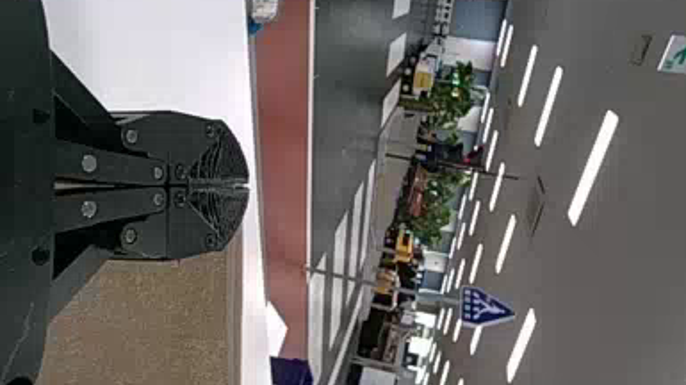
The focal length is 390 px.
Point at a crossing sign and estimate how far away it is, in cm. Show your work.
Position in the image: (483, 311)
Edge pixels: (460, 306), (505, 306)
Size in pixels = 505 − 460 = 45 px
Actual size ≈ 42.9 cm
Depth = focal length × actual size ÷ size in pixels = 390 × 42.9 ÷ 45 = 371.8 cm
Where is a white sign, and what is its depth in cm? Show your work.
Position in the image: (685, 52)
Edge pixels: (682, 74), (685, 36)
Size in pixels = √((685 − 682)² + (74 − 36)²) = 38 px
Actual size ≈ 23.4 cm
Depth = focal length × actual size ÷ size in pixels = 390 × 23.4 ÷ 38 = 240.2 cm
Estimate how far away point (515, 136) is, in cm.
841.0
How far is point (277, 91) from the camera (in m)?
2.634
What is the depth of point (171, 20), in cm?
37.0
